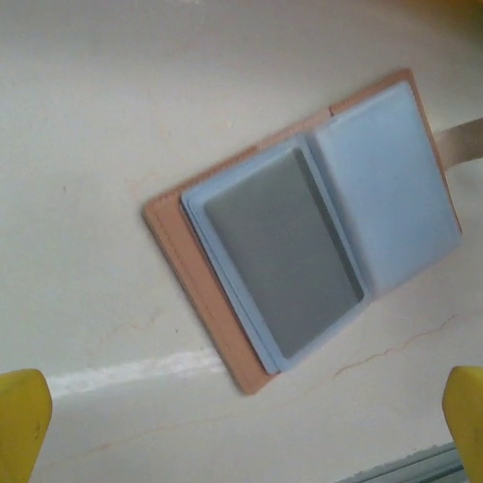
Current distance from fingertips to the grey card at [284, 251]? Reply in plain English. It measures 9.4 cm.
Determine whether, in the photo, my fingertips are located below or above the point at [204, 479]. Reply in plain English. The fingertips appear above the point at [204, 479] in the photo.
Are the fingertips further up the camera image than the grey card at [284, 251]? No.
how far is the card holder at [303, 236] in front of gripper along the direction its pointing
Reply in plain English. Estimated 9.8 cm.
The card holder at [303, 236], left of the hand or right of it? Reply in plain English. It's right for the card holder at [303, 236].
